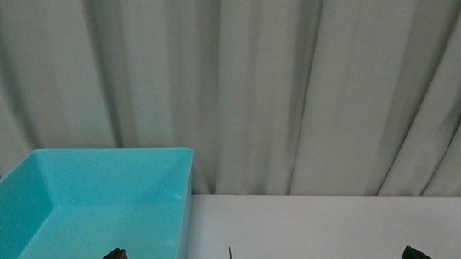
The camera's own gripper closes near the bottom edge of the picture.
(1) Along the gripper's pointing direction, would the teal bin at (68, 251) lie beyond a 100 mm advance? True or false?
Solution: True.
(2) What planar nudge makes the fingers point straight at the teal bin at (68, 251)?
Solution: Just 229 mm to the left and 248 mm down.
